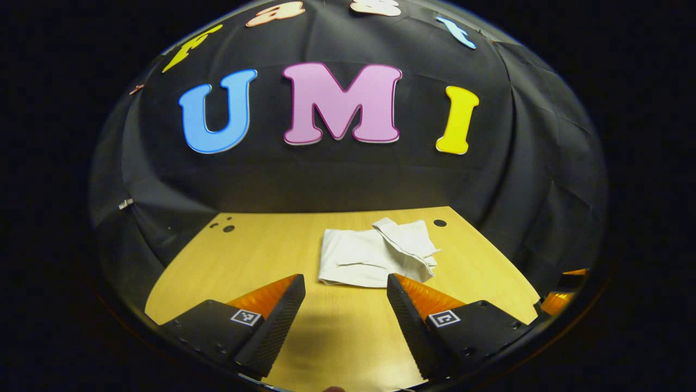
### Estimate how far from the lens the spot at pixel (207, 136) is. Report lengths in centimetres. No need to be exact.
40 cm from the camera.

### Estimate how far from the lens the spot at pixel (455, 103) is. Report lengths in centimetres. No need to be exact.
40 cm from the camera.

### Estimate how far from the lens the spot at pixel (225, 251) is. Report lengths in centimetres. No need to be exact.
44 cm from the camera.

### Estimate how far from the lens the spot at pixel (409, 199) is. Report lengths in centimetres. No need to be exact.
65 cm from the camera.

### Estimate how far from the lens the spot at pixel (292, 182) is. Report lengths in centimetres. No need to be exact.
57 cm from the camera.

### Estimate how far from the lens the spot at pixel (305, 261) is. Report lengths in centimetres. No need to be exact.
44 cm from the camera.

